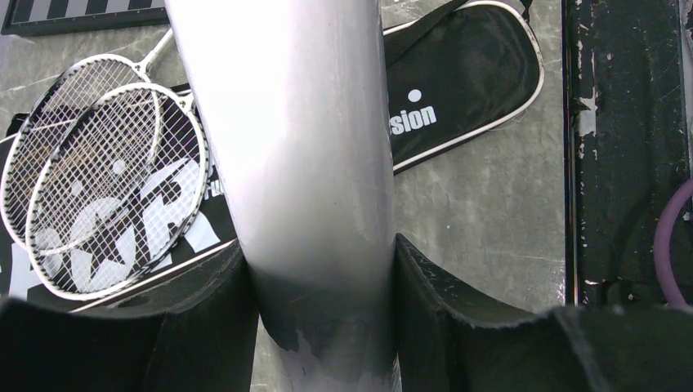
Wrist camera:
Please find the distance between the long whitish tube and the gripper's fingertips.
The gap is 8.4 cm.
